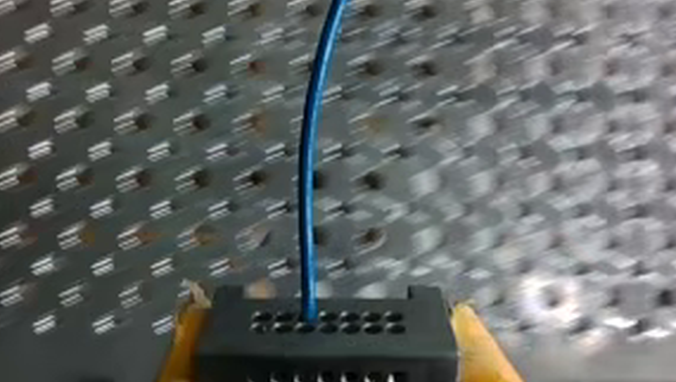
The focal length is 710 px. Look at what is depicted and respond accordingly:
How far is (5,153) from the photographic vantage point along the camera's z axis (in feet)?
0.788

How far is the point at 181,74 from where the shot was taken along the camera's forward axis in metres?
0.245

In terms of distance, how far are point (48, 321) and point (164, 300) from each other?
0.130 ft

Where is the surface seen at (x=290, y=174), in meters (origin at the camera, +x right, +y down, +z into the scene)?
(-0.016, -0.006, 0.244)

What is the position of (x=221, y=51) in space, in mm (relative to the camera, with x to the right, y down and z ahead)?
(-40, -48, 246)

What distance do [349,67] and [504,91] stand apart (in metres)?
0.053

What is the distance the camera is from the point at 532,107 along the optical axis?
0.249 meters

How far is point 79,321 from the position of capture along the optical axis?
237 millimetres

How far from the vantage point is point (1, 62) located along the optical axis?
24.2cm

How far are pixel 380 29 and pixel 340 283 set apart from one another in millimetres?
88

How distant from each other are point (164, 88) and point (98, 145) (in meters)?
0.030

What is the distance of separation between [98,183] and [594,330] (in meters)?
0.176

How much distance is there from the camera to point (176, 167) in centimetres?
24.2

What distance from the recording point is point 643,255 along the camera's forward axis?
24.7 cm

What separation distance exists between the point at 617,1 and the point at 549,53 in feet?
0.098

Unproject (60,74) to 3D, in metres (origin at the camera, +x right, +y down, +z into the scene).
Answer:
(-0.094, -0.039, 0.243)

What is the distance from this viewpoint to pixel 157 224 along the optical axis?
0.789 ft

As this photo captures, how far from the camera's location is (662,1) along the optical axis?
0.254 metres
